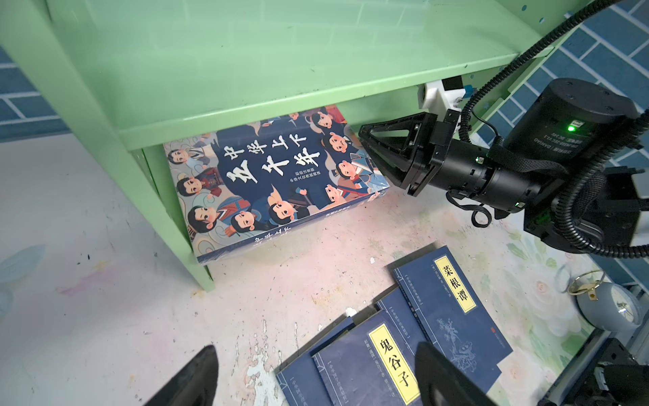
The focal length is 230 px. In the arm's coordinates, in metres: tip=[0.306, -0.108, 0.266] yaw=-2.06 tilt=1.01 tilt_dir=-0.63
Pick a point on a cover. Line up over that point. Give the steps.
Cover: at (366, 364)
Where the gripper would land: (270, 362)
Error right in the picture: about 0.131 m
Error up in the picture: about -0.003 m
Picture right, in the arm's axes = (cos(yaw), sin(yaw)) = (cos(-2.06), sin(-2.06)) = (-0.470, -0.883)
Picture up, in the arm's axes = (-sin(yaw), cos(yaw)) = (0.883, -0.470)
Move = error right * picture right + error up * picture up = 0.131 * (-0.470, -0.883) + (-0.003) * (0.883, -0.470) = (-0.064, -0.114) m
Goal = tip + move = (0.306, -0.108) + (-0.064, -0.114) = (0.242, -0.222) m
Length of the move = sqrt((-0.064)^2 + (-0.114)^2) = 0.131 m
Lined up before moving (within 0.02 m)? 0.131 >= 0.02, so no
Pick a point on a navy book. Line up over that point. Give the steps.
Navy book: at (460, 329)
Where the gripper would land: (270, 362)
Error right in the picture: about 0.303 m
Error up in the picture: about 0.041 m
Picture right, in the arm's axes = (cos(yaw), sin(yaw)) = (cos(-2.06), sin(-2.06)) = (-0.470, -0.883)
Picture up, in the arm's axes = (-sin(yaw), cos(yaw)) = (0.883, -0.470)
Move = error right * picture right + error up * picture up = 0.303 * (-0.470, -0.883) + 0.041 * (0.883, -0.470) = (-0.106, -0.287) m
Goal = tip + move = (0.306, -0.108) + (-0.106, -0.287) = (0.200, -0.395) m
Length of the move = sqrt((-0.106)^2 + (-0.287)^2) = 0.306 m
Lined up before moving (within 0.02 m)? 0.306 >= 0.02, so no
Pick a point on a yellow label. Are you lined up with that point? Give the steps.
Yellow label: at (460, 292)
Where the gripper would land: (270, 362)
Error right in the picture: about 0.323 m
Error up in the picture: about 0.097 m
Picture right, in the arm's axes = (cos(yaw), sin(yaw)) = (cos(-2.06), sin(-2.06)) = (-0.470, -0.883)
Picture up, in the arm's axes = (-sin(yaw), cos(yaw)) = (0.883, -0.470)
Move = error right * picture right + error up * picture up = 0.323 * (-0.470, -0.883) + 0.097 * (0.883, -0.470) = (-0.066, -0.331) m
Goal = tip + move = (0.306, -0.108) + (-0.066, -0.331) = (0.240, -0.439) m
Length of the move = sqrt((-0.066)^2 + (-0.331)^2) = 0.338 m
Lined up (within 0.02 m)? 0.338 >= 0.02, so no
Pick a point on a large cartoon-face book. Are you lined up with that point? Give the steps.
Large cartoon-face book: at (267, 175)
Where the gripper would land: (270, 362)
Error right in the picture: about -0.030 m
Error up in the picture: about 0.169 m
Picture right, in the arm's axes = (cos(yaw), sin(yaw)) = (cos(-2.06), sin(-2.06)) = (-0.470, -0.883)
Picture up, in the arm's axes = (-sin(yaw), cos(yaw)) = (0.883, -0.470)
Move = error right * picture right + error up * picture up = -0.030 * (-0.470, -0.883) + 0.169 * (0.883, -0.470) = (0.163, -0.053) m
Goal = tip + move = (0.306, -0.108) + (0.163, -0.053) = (0.469, -0.161) m
Length of the move = sqrt(0.163^2 + (-0.053)^2) = 0.171 m
Lined up (within 0.02 m)? 0.171 >= 0.02, so no
